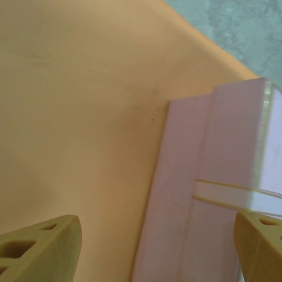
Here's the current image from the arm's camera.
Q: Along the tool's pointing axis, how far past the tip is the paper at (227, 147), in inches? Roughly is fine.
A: 1 in
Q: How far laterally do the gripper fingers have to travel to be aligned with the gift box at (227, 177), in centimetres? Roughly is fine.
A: right 3 cm
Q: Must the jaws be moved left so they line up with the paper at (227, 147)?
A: nope
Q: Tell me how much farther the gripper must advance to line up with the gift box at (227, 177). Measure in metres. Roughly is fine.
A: 0.02 m
